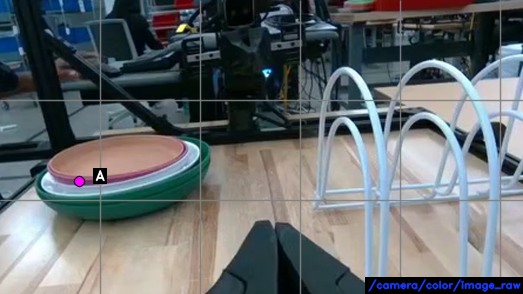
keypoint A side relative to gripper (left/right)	left
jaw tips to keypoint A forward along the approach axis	353 millimetres
